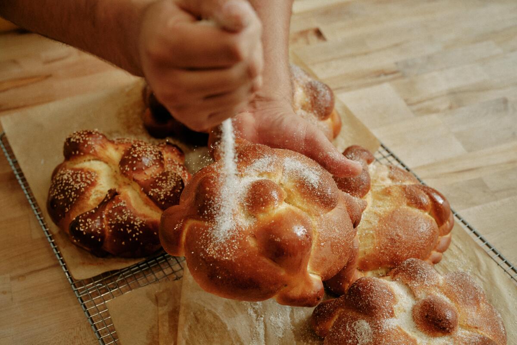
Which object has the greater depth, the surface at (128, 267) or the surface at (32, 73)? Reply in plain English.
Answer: Depth comparison of the surface at (128, 267) and the surface at (32, 73): the farther is the surface at (32, 73).
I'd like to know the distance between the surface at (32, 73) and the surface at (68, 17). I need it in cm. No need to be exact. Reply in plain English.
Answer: Between the surface at (32, 73) and the surface at (68, 17), the distance is 24 cm.
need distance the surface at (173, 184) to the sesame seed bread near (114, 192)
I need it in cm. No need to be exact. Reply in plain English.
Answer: Measured point to point, the surface at (173, 184) and the sesame seed bread near (114, 192) are 5 cm apart.
